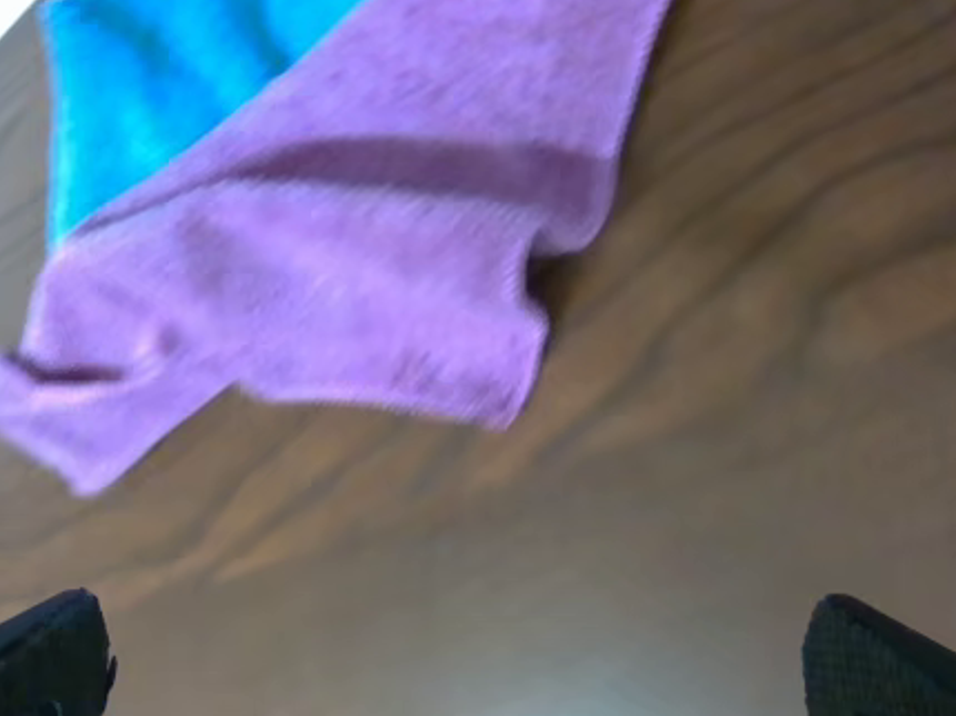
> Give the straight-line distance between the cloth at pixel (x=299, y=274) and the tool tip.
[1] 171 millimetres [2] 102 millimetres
[1] 171 millimetres
